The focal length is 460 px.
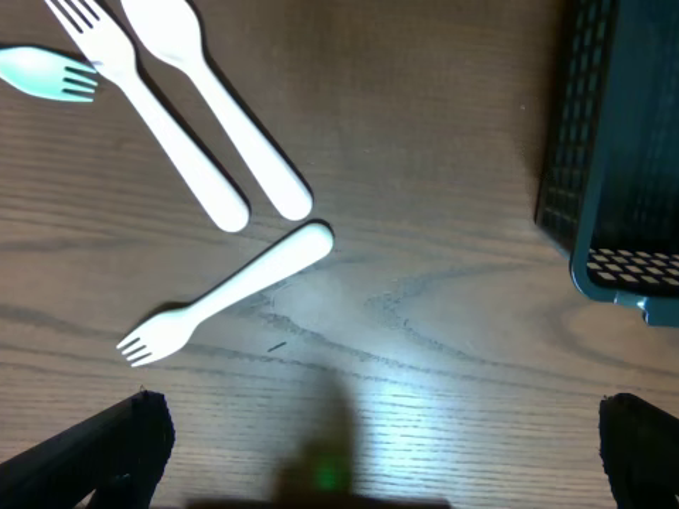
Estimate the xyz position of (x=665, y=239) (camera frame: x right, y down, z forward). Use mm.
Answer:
(214, -10, 282)

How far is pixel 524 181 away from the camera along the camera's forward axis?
282 millimetres

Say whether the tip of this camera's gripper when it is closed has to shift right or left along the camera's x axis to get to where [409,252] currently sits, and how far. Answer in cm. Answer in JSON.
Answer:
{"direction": "right", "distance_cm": 3.8}

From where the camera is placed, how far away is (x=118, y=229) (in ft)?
0.973

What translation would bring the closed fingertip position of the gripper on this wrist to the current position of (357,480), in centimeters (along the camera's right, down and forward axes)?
(0.6, 13.1, 23.9)

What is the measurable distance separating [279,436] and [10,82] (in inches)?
10.74

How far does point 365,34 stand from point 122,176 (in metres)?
0.168

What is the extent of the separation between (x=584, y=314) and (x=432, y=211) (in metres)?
0.130

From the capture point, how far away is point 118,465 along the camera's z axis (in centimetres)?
8.5

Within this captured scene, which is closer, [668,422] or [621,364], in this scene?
[668,422]

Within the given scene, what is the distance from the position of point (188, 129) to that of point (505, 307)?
23.0 cm

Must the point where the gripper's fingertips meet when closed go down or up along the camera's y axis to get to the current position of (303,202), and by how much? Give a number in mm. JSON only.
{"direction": "up", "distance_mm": 66}

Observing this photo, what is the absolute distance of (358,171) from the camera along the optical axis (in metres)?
0.284

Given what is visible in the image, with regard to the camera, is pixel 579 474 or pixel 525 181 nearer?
pixel 525 181

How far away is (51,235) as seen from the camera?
298 mm

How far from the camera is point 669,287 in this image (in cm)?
21.6

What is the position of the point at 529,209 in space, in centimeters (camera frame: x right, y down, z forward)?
(12.3, -2.9, 28.6)

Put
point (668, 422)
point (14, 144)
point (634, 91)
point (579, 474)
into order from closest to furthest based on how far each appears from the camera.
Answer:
point (668, 422) → point (634, 91) → point (14, 144) → point (579, 474)

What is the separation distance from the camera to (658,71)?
261 mm

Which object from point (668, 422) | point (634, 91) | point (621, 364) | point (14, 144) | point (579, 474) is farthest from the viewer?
point (579, 474)

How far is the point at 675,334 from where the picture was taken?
30.3 cm

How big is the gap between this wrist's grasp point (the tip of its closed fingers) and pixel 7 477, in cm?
6.0

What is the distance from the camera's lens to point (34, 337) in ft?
1.033

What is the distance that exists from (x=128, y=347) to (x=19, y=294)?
2.92 inches

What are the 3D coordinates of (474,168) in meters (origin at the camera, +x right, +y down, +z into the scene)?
(0.085, -0.053, 0.281)

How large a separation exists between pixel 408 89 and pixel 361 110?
31 millimetres
